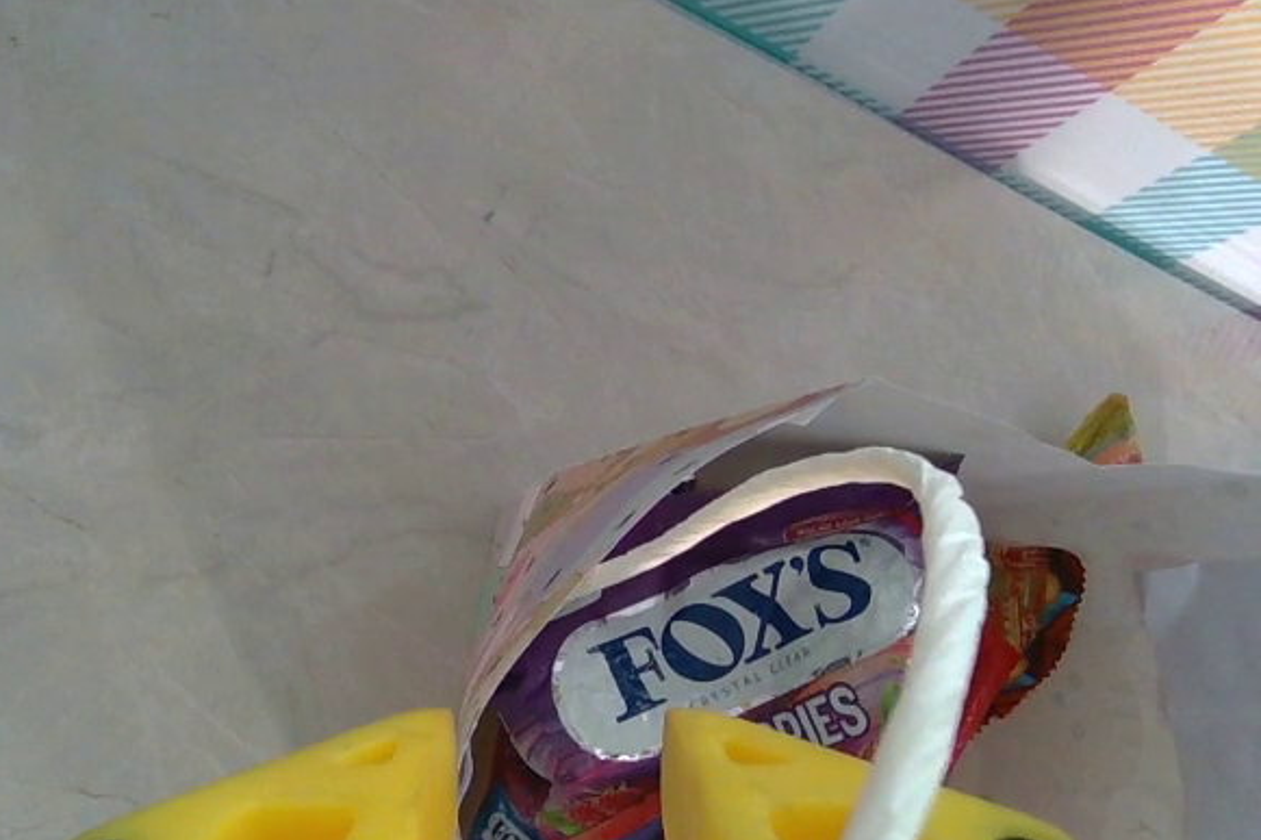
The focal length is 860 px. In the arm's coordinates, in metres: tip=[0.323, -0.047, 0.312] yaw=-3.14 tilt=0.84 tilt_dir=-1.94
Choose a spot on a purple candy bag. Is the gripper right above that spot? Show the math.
Purple candy bag: at (741, 637)
Going straight down, the gripper lands at: (293, 721)
Error right in the image ≈ 0.086 m
Error up in the image ≈ 0.021 m
Image right, in the arm's axes = (cos(yaw), sin(yaw)) = (cos(-3.14), sin(-3.14)) = (-1.000, -0.002)
Image up, in the arm's axes = (-sin(yaw), cos(yaw)) = (0.002, -1.000)
Move = error right × image right + error up × image up = 0.086 × (-1.000, -0.002) + 0.021 × (0.002, -1.000) = (-0.086, -0.021) m
Goal = tip + move = (0.323, -0.047) + (-0.086, -0.021) = (0.237, -0.068) m
Distance to move = √((-0.086)² + (-0.021)²) = 0.089 m
Lined up (within 0.02 m)? 0.089 ≥ 0.02, so no
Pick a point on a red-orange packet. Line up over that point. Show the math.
Red-orange packet: at (1034, 600)
Going straight down, the gripper lands at: (293, 721)
Error right in the image ≈ 0.195 m
Error up in the image ≈ 0.035 m
Image right, in the arm's axes = (cos(yaw), sin(yaw)) = (cos(-3.14), sin(-3.14)) = (-1.000, -0.002)
Image up, in the arm's axes = (-sin(yaw), cos(yaw)) = (0.002, -1.000)
Move = error right × image right + error up × image up = 0.195 × (-1.000, -0.002) + 0.035 × (0.002, -1.000) = (-0.195, -0.035) m
Goal = tip + move = (0.323, -0.047) + (-0.195, -0.035) = (0.128, -0.082) m
Distance to move = √((-0.195)² + (-0.035)²) = 0.198 m
Lined up to begin with (within 0.02 m)? 0.198 ≥ 0.02, so no
